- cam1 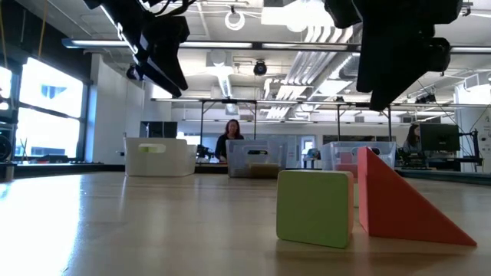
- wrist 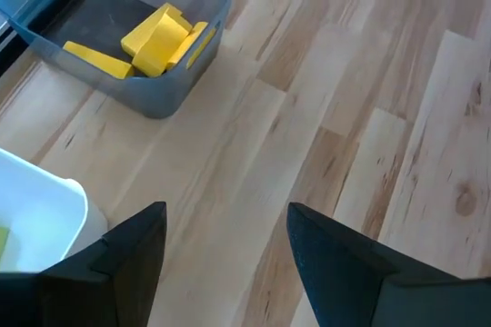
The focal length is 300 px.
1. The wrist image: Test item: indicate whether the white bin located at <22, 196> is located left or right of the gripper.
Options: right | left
left
